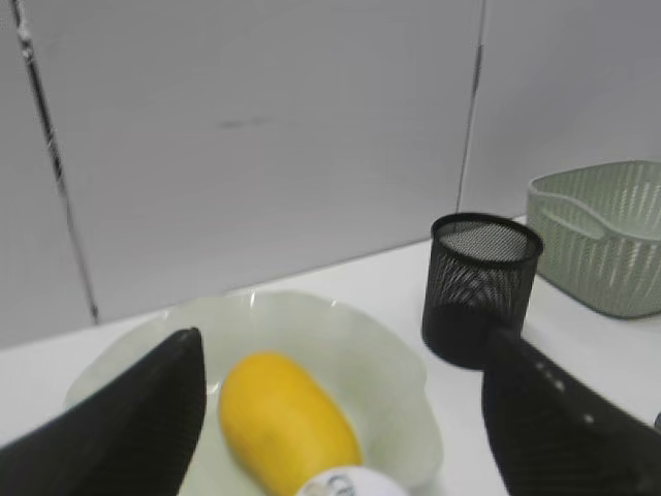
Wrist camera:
Operator: Find which of the spot at 69,481 and the spot at 94,35 lies farther from the camera.
Robot: the spot at 94,35
Operator: How much distance lies between the spot at 633,135 and the spot at 69,481, point to point? No need to be exact. Say it as you would aloud.
Robot: eighty centimetres
Operator: How far does the camera sit from the spot at 518,128? No need to be exact. Say it as you would aloud.
Robot: fifty-nine centimetres
Operator: Tell me the distance from the camera to the spot at 633,135. No need to be exact. Say it as you would aloud.
Robot: seventy-one centimetres
Operator: Quick one: depth of the spot at 118,131? No need to be exact. Say it as you would aloud.
Robot: thirty-eight centimetres
Operator: Are the camera and the spot at 144,135 separated by more than 30 centimetres?
Robot: yes
